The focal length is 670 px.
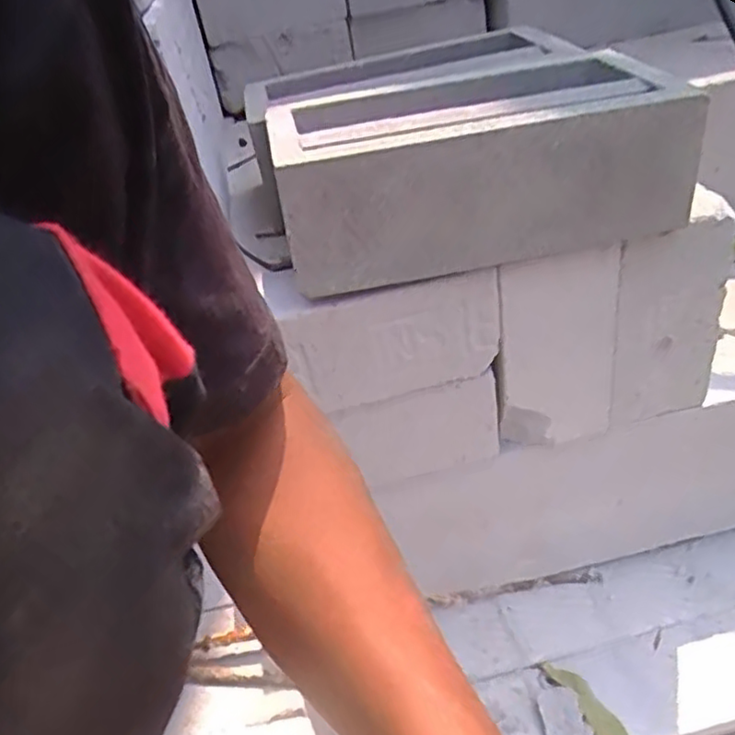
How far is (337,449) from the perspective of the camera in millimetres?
316

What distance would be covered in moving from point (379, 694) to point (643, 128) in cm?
38.0

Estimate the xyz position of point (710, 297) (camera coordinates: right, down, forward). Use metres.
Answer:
(0.278, -0.056, 0.541)

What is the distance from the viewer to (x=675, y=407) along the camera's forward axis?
2.035 ft

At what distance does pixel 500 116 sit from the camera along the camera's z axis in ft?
1.470

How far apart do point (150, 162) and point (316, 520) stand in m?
0.159

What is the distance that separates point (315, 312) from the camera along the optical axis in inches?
19.21

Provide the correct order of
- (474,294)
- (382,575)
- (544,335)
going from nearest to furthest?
(382,575) → (474,294) → (544,335)

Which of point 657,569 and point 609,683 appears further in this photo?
point 657,569

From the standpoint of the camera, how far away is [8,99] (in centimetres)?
16.2

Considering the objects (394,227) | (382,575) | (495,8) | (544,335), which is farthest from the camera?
(495,8)

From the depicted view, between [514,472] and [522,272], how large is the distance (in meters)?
0.207

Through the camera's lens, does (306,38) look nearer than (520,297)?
No

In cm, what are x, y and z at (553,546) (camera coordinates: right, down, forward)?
(19.8, 19.1, 71.0)

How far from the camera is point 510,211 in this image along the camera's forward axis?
0.471 m

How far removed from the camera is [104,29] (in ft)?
0.599

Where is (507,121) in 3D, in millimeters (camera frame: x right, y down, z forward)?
(91, -160, 434)

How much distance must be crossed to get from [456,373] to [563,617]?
1.062 feet

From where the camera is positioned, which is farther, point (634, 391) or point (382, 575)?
point (634, 391)

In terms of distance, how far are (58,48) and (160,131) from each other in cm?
4.9

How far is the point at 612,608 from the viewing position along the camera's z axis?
69.2 cm

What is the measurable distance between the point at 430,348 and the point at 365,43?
0.543 metres

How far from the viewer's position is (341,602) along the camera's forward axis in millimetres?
271
